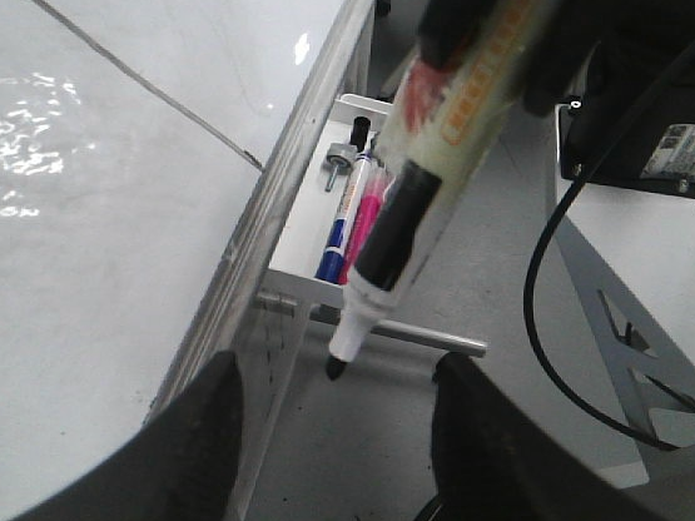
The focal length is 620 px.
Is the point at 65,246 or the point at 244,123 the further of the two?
the point at 244,123

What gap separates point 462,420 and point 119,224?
0.17m

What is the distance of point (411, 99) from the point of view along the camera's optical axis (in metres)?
0.14

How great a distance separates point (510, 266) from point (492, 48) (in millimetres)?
1336

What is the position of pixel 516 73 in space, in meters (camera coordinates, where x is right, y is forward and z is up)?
(0.033, 0.118, 0.036)

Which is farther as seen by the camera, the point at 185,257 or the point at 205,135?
the point at 205,135

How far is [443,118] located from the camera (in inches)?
5.15

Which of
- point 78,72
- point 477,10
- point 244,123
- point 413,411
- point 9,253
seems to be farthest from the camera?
point 413,411

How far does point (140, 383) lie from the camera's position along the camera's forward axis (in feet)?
0.72

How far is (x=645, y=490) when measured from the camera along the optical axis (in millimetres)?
544

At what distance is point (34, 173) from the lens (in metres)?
0.21

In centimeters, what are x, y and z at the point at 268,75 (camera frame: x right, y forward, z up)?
(-4.1, 31.2, 9.5)

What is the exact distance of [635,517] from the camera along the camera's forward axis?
7.1cm

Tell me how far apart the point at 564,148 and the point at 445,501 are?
1.312 ft

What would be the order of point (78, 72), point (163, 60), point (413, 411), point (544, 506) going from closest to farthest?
point (544, 506)
point (78, 72)
point (163, 60)
point (413, 411)

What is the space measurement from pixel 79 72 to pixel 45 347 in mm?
102

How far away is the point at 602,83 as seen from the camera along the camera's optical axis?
389mm

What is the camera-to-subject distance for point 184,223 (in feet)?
0.82

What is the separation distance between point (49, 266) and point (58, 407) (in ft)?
0.15

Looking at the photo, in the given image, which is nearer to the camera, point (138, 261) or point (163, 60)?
point (138, 261)

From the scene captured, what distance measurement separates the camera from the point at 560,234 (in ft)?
1.53

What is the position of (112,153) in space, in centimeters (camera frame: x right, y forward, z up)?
(-8.8, 23.0, 4.0)

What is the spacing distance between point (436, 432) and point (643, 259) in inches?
15.53
